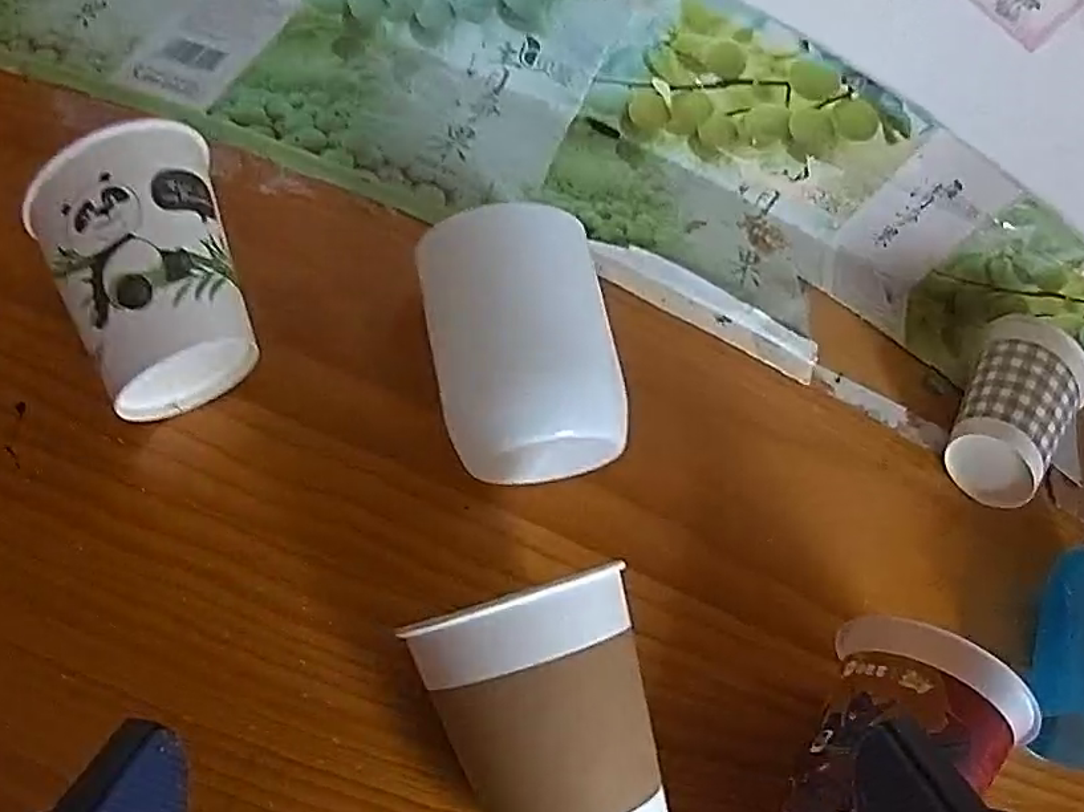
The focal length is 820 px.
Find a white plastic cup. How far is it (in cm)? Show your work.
Pixel: (515, 316)
Endpoints: (433, 363), (608, 322)
Apparent size = √((608 − 433)² + (363 − 322)²) = 180 px
Physical size ≈ 6.2 cm
Distance = focal length × physical size / apparent size = 820 × 6.2 / 180 = 28.2 cm
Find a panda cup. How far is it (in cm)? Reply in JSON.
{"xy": [125, 220], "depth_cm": 22.4}
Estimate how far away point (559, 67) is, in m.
0.361
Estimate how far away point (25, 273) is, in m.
0.270
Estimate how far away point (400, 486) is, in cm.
28.8
